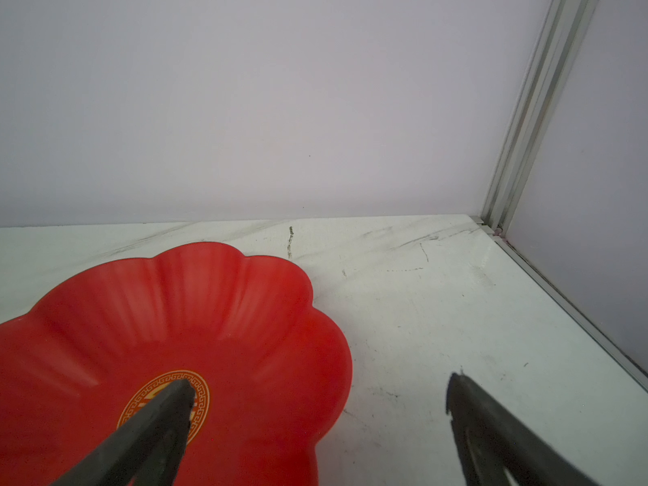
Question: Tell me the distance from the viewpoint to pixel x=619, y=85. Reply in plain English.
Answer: Pixel x=619, y=85 has a depth from the camera of 28.8 centimetres.

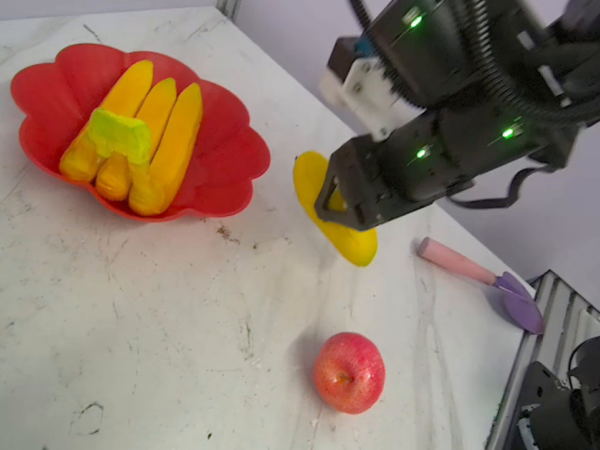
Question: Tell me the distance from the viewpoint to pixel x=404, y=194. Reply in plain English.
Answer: Pixel x=404, y=194 has a depth from the camera of 33.8 centimetres.

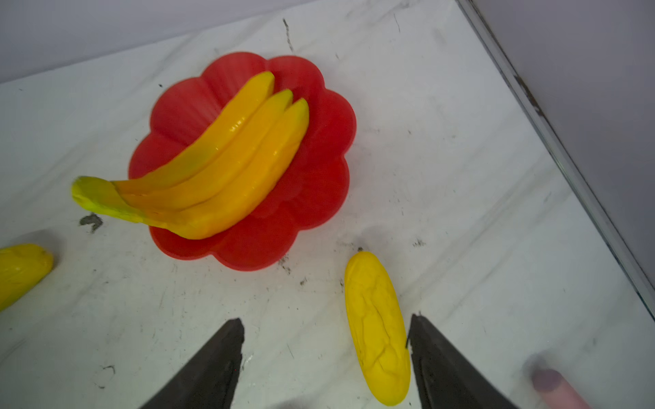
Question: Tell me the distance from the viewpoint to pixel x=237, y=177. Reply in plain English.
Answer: Pixel x=237, y=177 has a depth from the camera of 26.2 centimetres.

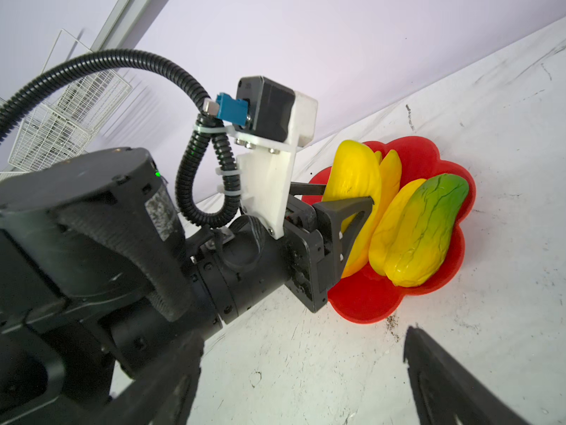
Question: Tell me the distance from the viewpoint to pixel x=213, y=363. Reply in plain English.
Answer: Pixel x=213, y=363 has a depth from the camera of 42.8 centimetres.

